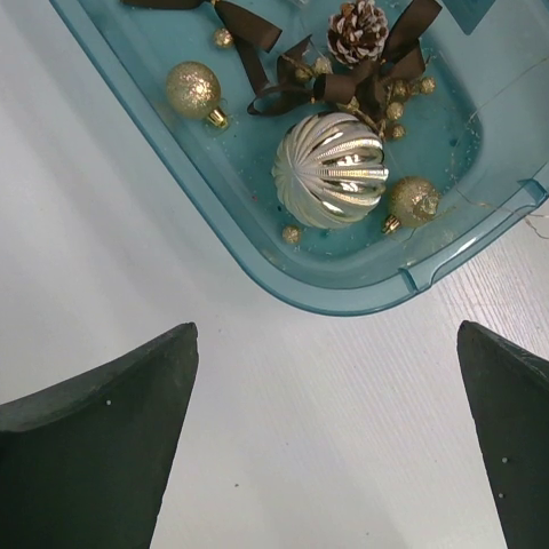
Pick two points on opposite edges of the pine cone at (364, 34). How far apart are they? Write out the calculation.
Physical size ≈ 4.1 cm
Endpoints: (328, 34), (387, 34)
Apparent size = 387 - 328 = 59 px
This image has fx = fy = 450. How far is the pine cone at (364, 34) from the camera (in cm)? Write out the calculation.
Depth = focal length × physical size / apparent size = 450 × 4.1 / 59 = 31.3 cm
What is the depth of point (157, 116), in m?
0.258
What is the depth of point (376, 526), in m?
0.340
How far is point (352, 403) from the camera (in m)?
0.340
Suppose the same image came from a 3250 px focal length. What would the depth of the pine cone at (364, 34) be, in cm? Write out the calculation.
Depth = focal length × physical size / apparent size = 3250 × 4.1 / 59 = 225.8 cm
